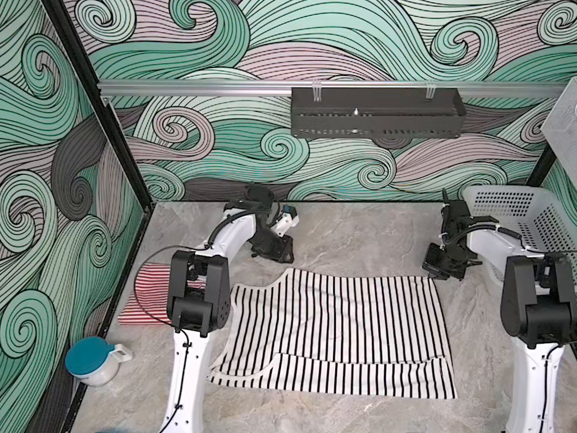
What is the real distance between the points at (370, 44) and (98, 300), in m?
0.919
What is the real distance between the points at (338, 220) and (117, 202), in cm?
63.5
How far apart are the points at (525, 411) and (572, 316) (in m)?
0.172
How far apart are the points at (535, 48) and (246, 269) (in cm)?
88.6
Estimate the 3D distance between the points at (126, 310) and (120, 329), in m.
0.048
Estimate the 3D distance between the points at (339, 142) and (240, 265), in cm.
43.4
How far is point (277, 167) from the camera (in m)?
1.168
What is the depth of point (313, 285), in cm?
103.8
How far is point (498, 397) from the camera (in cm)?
86.0
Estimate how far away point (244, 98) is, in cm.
101.4
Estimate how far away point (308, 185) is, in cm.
121.5
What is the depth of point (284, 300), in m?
1.010
